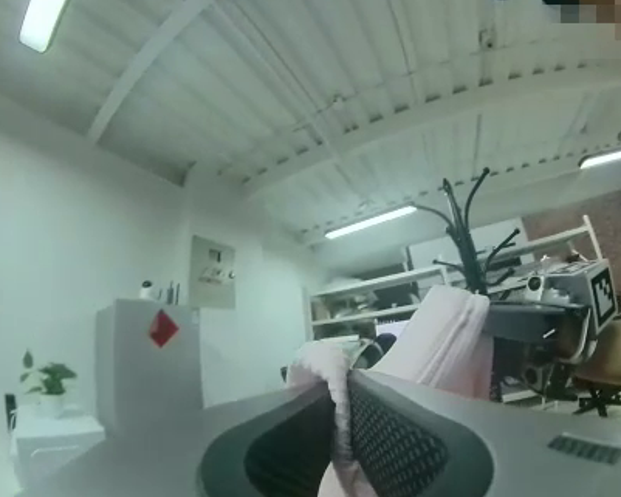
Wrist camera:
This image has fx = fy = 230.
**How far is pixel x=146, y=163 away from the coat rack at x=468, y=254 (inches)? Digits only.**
93.6

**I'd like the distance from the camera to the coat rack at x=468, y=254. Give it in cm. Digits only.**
63.1

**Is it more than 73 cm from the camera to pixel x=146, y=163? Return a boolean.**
True

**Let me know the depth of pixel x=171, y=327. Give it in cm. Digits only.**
116.5

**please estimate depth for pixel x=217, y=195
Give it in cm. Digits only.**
220.5

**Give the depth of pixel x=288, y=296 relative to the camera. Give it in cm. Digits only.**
301.1

